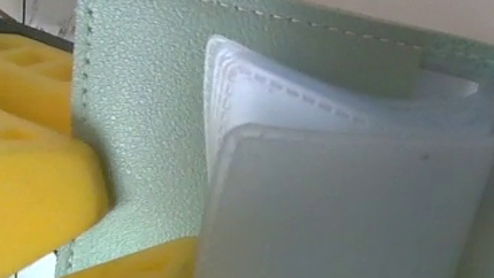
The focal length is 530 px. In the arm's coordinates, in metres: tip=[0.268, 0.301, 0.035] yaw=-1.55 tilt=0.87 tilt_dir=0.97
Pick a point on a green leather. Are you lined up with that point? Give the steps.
Green leather: at (146, 20)
Where the gripper would land if lowered straight down: (336, 261)
Offset right in the image: about -0.024 m
Offset up in the image: about 0.043 m
Image right, in the arm's axes = (cos(yaw), sin(yaw)) = (cos(-1.55), sin(-1.55)) = (0.021, -1.000)
Image up, in the arm's axes = (-sin(yaw), cos(yaw)) = (1.000, 0.021)
Move = offset right * image right + offset up * image up = -0.024 * (0.021, -1.000) + 0.043 * (1.000, 0.021) = (0.042, 0.025) m
Goal = tip + move = (0.268, 0.301) + (0.042, 0.025) = (0.310, 0.326) m
Distance to move = sqrt(0.042^2 + 0.025^2) = 0.049 m
Lined up (within 0.02 m)? 0.049 >= 0.02, so no
